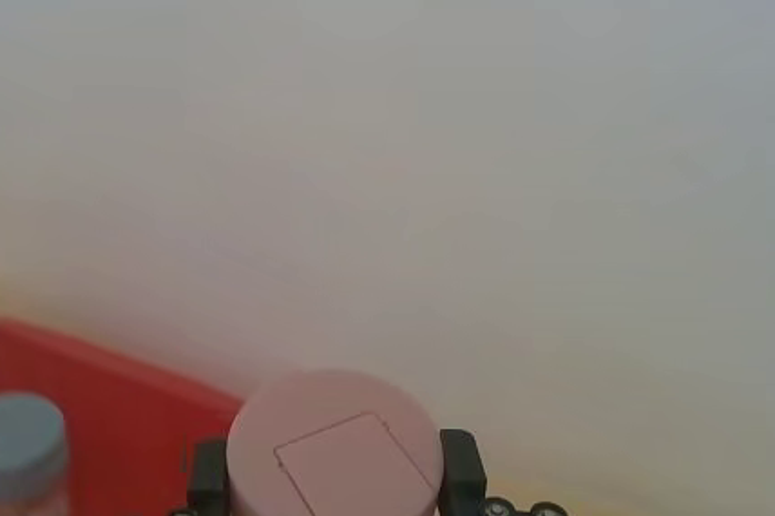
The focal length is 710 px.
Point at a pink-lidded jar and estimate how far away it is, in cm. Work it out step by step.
Position in the image: (332, 449)
Opposite edges: (232, 499), (441, 481)
Apparent size = √((441 - 232)² + (499 - 481)²) = 210 px
Actual size ≈ 4.7 cm
Distance = focal length × actual size / apparent size = 710 × 4.7 / 210 = 15.9 cm
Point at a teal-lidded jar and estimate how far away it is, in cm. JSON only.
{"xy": [6, 444], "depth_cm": 29.3}
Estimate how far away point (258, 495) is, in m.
0.156
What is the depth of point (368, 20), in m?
0.281
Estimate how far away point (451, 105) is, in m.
0.281
